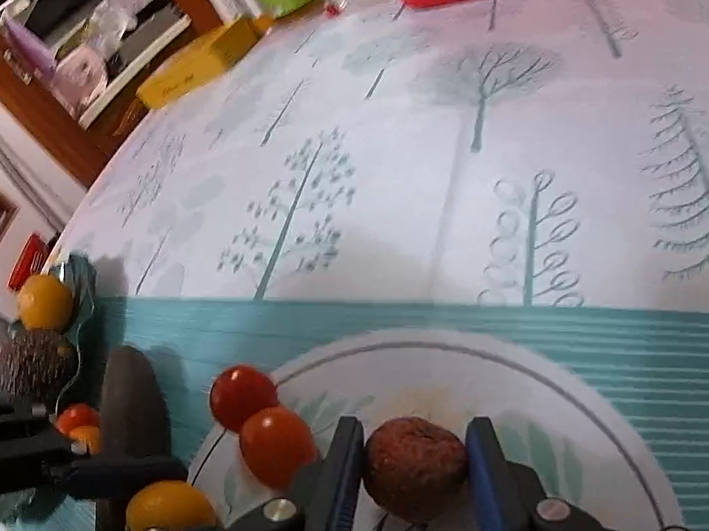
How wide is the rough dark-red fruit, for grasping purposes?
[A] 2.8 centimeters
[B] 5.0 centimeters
[A]
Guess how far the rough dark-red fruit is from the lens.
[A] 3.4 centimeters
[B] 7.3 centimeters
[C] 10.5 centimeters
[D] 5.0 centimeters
[C]
